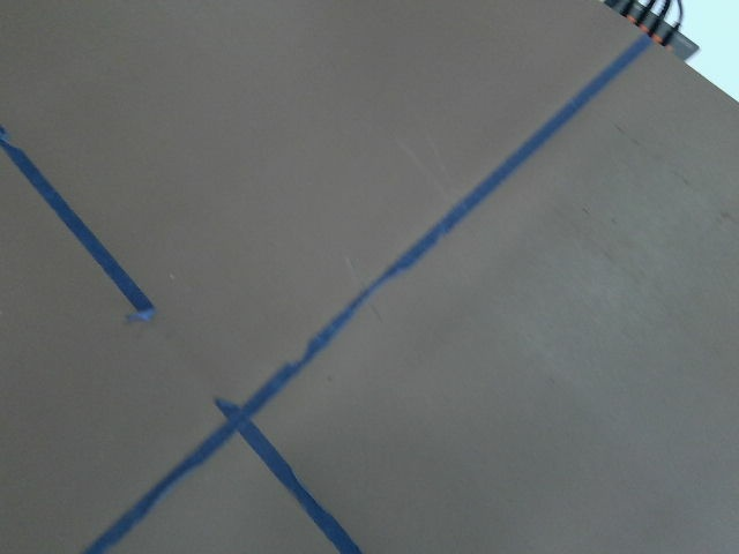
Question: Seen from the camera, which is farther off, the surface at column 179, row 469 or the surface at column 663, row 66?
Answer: The surface at column 663, row 66.

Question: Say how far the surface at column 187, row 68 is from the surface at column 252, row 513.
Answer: 0.319 m.

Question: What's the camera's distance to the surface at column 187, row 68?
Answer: 0.406 m.

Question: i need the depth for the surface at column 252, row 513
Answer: 0.314 m.

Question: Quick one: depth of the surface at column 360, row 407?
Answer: 0.329 m.

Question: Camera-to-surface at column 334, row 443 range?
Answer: 0.324 m.

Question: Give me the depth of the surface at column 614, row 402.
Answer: 0.327 m.

